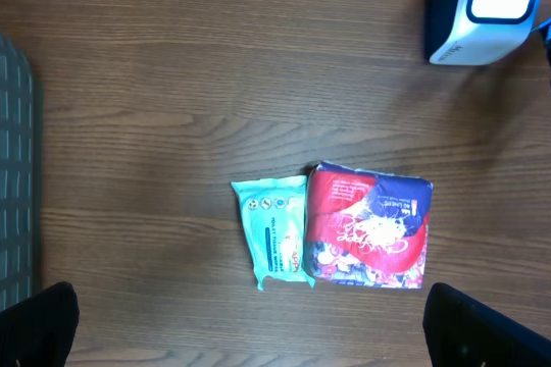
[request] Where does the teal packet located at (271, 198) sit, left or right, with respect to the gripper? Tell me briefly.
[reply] From what I can see, right.
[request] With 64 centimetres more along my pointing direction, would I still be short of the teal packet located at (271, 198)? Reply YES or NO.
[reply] NO.
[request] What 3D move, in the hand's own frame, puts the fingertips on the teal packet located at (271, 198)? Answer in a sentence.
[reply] It's 3.0 centimetres right, 10.7 centimetres down and 26.1 centimetres forward.
